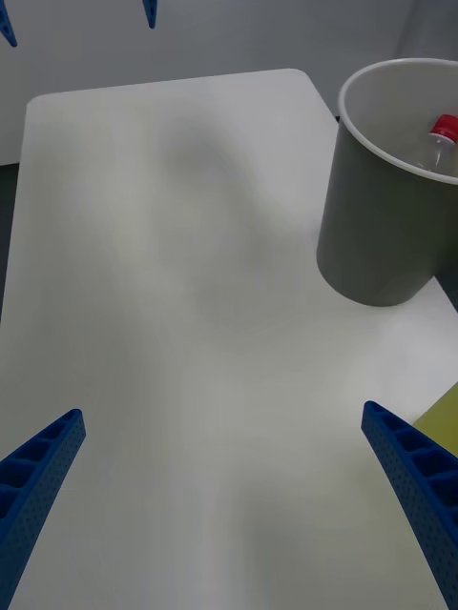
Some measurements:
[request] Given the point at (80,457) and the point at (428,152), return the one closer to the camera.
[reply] the point at (80,457)
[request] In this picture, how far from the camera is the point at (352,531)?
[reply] 36.9 cm
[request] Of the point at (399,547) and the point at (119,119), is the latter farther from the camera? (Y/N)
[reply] Y
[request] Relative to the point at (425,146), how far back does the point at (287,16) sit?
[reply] 108.5 cm
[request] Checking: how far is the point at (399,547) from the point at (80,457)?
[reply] 33.5 cm
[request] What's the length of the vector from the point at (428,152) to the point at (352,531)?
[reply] 44.7 cm
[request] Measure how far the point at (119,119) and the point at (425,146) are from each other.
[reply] 56.1 cm
